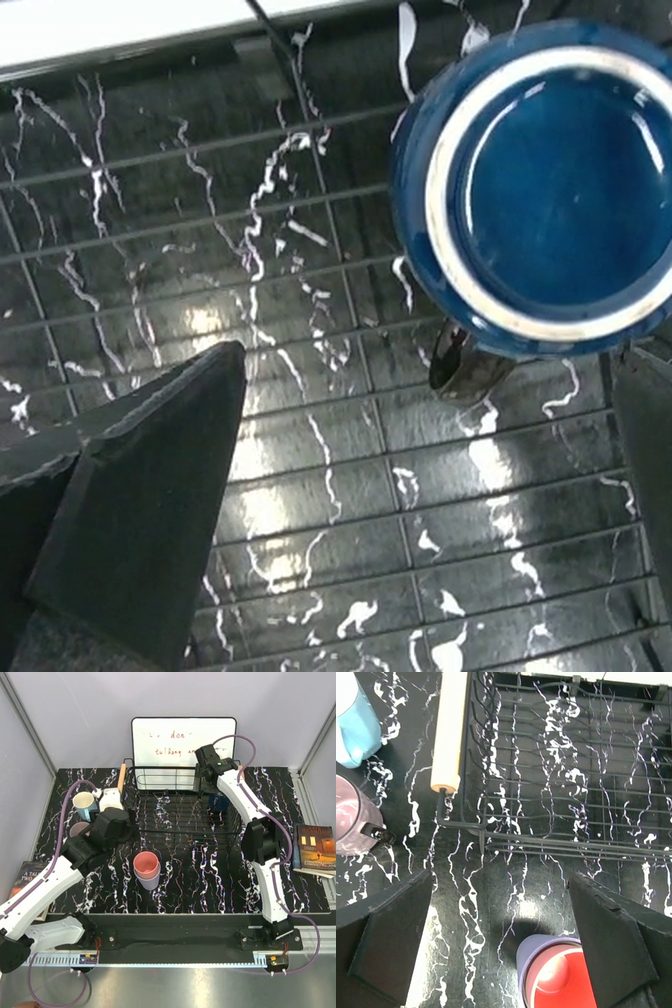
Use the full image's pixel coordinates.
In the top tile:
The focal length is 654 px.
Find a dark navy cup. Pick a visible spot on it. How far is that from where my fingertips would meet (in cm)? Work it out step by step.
Where the fingertips would meet: at (424, 364), depth ≈ 14.9 cm
Dark navy cup: at (559, 191), depth ≈ 15.8 cm
Ahead = object depth - fingertip depth = 15.8 - 14.9 = 0.9 cm
Right of the fingertips ≈ 3.3 cm
Down from the fingertips ≈ -4.1 cm
Distance = sqrt(ahead^2 + right^2 + down^2) = sqrt(0.9^2 + 3.3^2 + (-4.1)^2) = 5.3 cm
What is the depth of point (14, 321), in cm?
26.4
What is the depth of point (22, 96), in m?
0.247
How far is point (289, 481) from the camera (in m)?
0.282
